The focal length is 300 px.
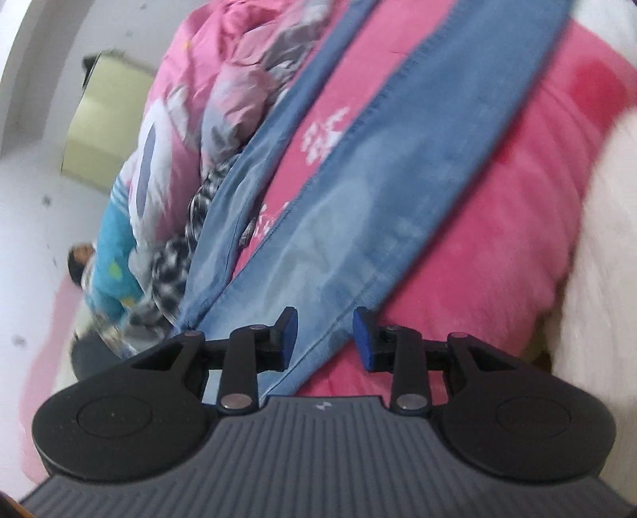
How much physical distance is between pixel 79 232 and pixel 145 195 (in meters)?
1.604

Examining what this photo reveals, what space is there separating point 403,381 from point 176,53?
40.88 inches

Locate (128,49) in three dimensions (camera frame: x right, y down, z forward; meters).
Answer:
(-1.715, -1.746, 1.761)

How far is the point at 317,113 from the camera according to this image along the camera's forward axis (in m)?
0.401

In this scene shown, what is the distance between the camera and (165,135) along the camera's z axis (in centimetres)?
64.9

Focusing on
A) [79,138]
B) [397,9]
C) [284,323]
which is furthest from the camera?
[79,138]

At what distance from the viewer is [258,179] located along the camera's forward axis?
1.478ft

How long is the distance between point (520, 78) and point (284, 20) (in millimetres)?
748

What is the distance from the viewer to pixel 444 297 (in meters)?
0.147

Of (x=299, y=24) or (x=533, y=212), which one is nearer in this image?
(x=533, y=212)

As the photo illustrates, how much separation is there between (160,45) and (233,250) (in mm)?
2594

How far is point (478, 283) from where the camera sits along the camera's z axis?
0.134 metres

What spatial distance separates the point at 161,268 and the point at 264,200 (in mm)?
398

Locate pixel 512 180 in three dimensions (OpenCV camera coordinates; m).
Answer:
(0.099, -0.035, 0.130)

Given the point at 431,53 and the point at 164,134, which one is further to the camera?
the point at 164,134

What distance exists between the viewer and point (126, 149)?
1.917 m

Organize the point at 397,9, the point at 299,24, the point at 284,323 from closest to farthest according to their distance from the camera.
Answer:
the point at 284,323
the point at 397,9
the point at 299,24

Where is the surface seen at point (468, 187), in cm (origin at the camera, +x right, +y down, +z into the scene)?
(8.1, -3.4, 15.2)

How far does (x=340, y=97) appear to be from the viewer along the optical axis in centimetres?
35.6

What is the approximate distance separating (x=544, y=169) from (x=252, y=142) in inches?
19.30

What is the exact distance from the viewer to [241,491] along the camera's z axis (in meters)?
0.033

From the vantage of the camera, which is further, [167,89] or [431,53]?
[167,89]

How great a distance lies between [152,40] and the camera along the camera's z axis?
1804 millimetres
